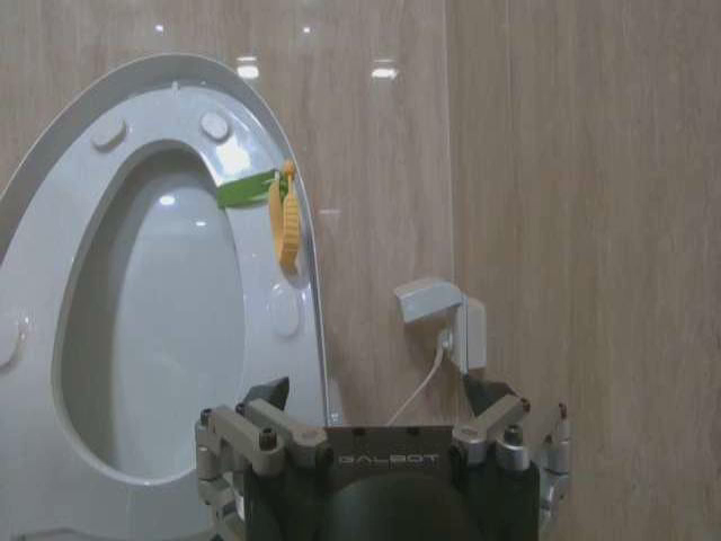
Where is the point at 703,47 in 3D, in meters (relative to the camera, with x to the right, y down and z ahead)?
(0.266, -0.132, 0.284)

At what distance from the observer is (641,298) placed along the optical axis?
0.346 meters

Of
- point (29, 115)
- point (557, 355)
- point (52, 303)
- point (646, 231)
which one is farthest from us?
point (29, 115)

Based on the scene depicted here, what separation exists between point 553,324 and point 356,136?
494 millimetres

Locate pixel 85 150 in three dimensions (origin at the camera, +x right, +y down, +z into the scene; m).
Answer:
(-0.353, -0.116, 0.457)

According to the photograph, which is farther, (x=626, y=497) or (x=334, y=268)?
(x=334, y=268)

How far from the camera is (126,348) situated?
459 millimetres

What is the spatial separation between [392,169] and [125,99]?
0.495 m

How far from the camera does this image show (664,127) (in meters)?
0.316

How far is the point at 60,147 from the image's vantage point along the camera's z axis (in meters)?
0.472

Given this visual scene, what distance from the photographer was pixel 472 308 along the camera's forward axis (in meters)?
0.662

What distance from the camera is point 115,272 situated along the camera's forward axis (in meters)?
0.462

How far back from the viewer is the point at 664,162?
318mm

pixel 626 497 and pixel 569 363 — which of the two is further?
pixel 569 363

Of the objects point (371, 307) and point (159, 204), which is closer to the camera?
point (159, 204)

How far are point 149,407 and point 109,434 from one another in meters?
0.045

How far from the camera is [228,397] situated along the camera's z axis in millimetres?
465

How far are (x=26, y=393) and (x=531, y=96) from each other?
2.169 ft

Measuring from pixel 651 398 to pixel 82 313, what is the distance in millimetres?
622

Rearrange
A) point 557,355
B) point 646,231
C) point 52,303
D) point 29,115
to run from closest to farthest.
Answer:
point 646,231 < point 52,303 < point 557,355 < point 29,115

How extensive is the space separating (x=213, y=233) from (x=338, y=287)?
352 mm

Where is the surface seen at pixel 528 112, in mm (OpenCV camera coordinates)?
(232, -170, 510)

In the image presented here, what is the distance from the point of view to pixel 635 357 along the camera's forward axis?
0.355m
